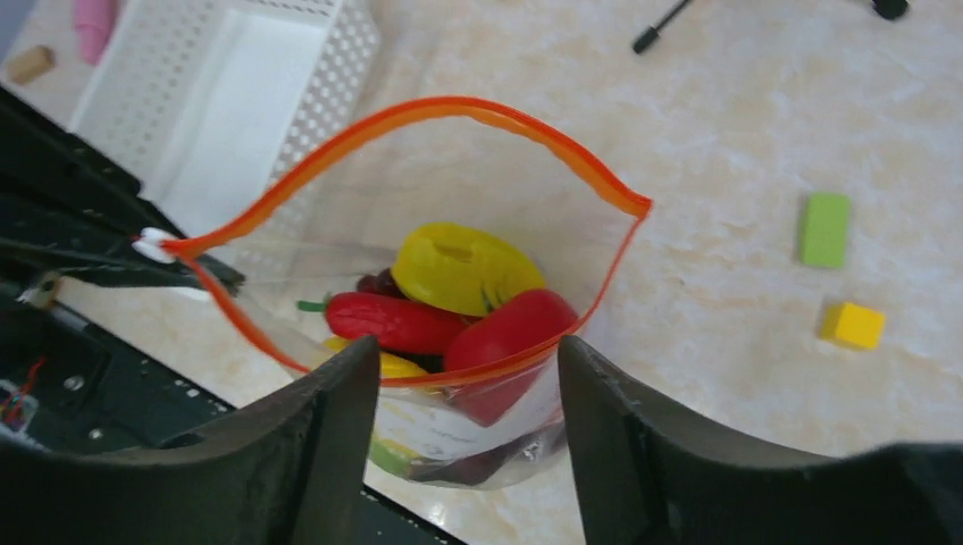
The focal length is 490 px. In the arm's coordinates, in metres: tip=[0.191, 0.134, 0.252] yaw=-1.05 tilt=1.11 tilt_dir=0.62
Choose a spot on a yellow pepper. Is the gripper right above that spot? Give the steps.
Yellow pepper: pixel (462, 271)
Where the gripper would land: (511, 362)
Error right in the image ~ -0.032 m
Error up in the image ~ 0.055 m
Image right, in the arm's axes = (cos(yaw), sin(yaw)) = (cos(-1.05), sin(-1.05)) = (0.498, -0.867)
Image up, in the arm's axes = (-sin(yaw), cos(yaw)) = (0.867, 0.498)
Move = error right * image right + error up * image up = -0.032 * (0.498, -0.867) + 0.055 * (0.867, 0.498) = (0.032, 0.055) m
Goal = tip + move = (0.191, 0.134) + (0.032, 0.055) = (0.223, 0.189) m
Distance to move = sqrt(0.032**2 + 0.055**2) = 0.064 m
Lined up (within 0.02 m)? 0.064 >= 0.02, so no
